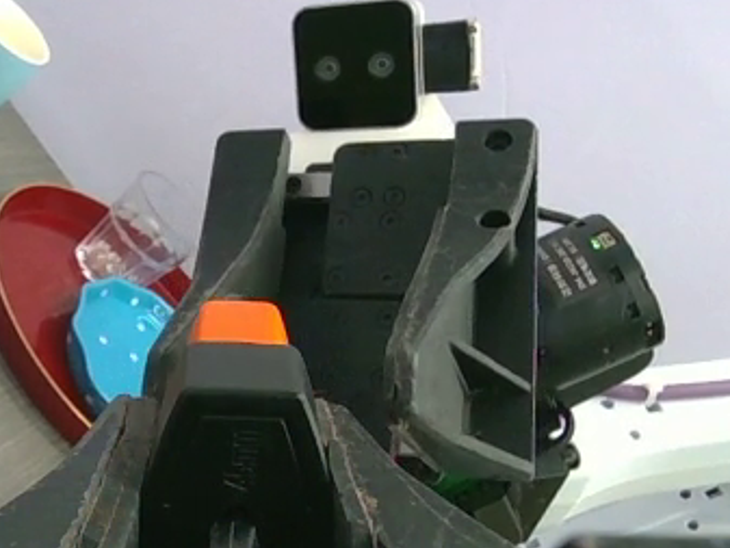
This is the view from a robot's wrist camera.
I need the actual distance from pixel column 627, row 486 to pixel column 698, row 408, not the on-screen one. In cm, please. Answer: 5.6 cm
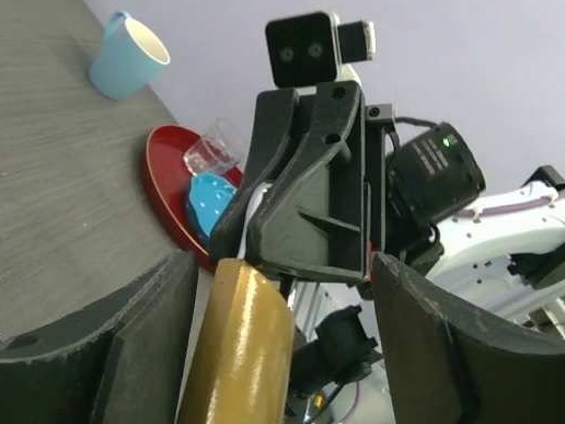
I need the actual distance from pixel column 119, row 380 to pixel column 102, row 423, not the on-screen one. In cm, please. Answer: 0.9 cm
